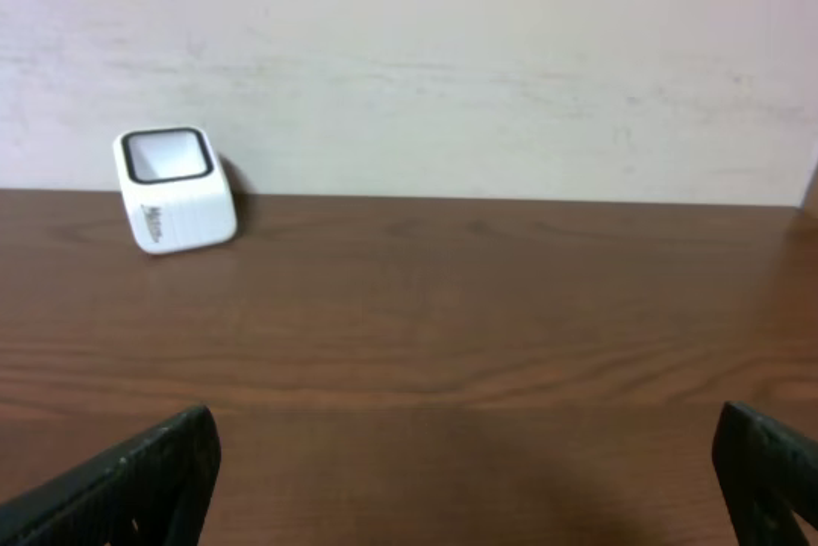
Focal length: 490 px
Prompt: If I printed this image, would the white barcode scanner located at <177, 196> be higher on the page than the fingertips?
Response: Yes.

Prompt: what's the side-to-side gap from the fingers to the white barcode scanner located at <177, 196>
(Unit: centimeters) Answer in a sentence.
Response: Centering the tool tip on the white barcode scanner located at <177, 196> calls for a sideways translation of 25.8 cm left.

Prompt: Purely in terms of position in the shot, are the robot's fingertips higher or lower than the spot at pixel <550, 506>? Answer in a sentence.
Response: In the shot, the robot's fingertips appear higher than the spot at pixel <550, 506>.

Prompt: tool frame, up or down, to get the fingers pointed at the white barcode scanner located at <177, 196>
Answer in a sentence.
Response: In the gripper's own frame, pointing straight at the white barcode scanner located at <177, 196> requires the gripper to move down.

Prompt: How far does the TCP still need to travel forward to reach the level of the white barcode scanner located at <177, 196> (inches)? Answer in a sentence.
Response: The forward distance from the fingertips along the gripper's pointing direction to the white barcode scanner located at <177, 196> is 14.0 in.

